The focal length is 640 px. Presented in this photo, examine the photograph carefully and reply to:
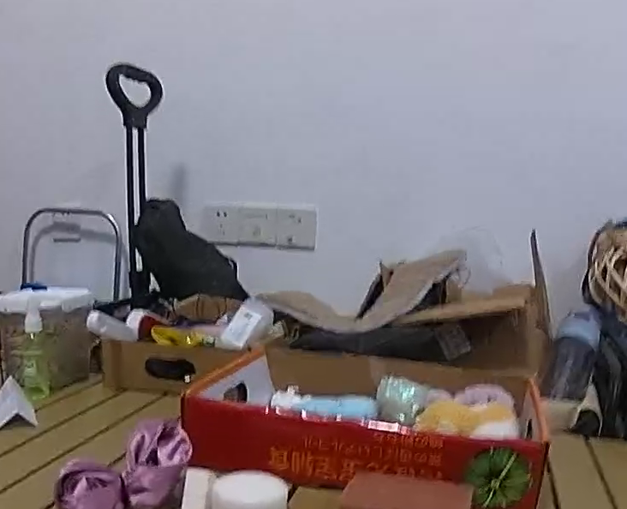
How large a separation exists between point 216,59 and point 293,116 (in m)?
0.233

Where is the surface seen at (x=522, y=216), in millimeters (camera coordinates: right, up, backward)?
(422, 90, -1259)

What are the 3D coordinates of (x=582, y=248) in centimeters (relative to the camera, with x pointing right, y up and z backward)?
(54.5, 3.2, -122.8)

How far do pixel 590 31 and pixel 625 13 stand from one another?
97 millimetres

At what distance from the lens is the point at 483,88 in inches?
50.02

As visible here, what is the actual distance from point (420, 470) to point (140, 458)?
23.0 cm

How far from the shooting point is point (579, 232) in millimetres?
1229

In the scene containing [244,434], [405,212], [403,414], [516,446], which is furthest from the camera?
[405,212]

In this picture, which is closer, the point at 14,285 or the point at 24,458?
the point at 24,458

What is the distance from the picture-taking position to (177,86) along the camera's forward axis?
1.432 meters

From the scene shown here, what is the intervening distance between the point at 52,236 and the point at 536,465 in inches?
53.76

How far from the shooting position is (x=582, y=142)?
4.008ft

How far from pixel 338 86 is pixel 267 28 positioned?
0.706 ft

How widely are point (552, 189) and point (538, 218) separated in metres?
0.068

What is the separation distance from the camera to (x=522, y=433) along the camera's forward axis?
2.075 feet

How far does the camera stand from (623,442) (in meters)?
0.685

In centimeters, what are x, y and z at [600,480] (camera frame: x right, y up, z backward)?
(29.5, -21.4, -57.0)

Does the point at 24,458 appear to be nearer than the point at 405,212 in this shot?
Yes

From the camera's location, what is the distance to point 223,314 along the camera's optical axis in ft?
3.564

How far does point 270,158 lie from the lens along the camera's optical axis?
4.559ft

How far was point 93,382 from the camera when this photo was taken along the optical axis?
84.2 centimetres

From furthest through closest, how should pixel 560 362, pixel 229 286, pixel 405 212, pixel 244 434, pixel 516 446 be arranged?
pixel 405 212 → pixel 229 286 → pixel 560 362 → pixel 244 434 → pixel 516 446

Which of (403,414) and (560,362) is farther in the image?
(560,362)
